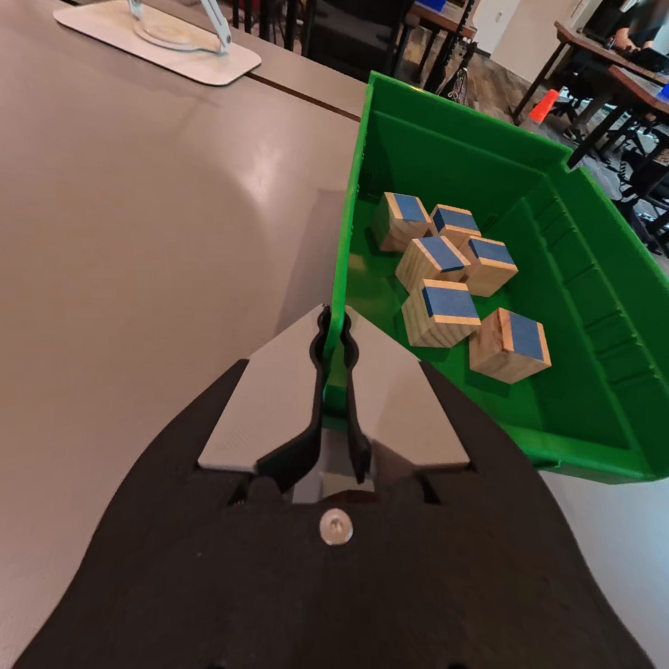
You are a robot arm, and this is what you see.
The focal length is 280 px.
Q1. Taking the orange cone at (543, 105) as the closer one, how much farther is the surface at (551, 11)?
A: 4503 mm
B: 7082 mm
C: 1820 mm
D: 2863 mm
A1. D: 2863 mm

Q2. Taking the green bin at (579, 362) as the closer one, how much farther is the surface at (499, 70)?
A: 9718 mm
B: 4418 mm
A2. B: 4418 mm

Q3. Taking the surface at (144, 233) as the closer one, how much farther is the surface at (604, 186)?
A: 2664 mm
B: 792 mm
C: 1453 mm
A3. A: 2664 mm

